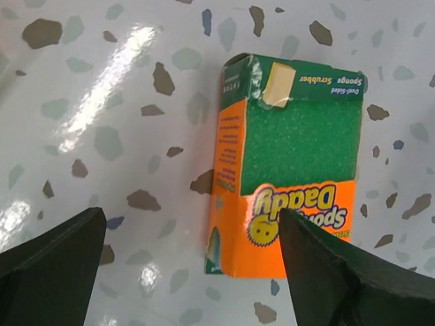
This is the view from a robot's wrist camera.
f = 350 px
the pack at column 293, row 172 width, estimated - 8.1 centimeters
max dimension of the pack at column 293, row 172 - 11.5 centimeters
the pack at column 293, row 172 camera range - 18.3 centimeters
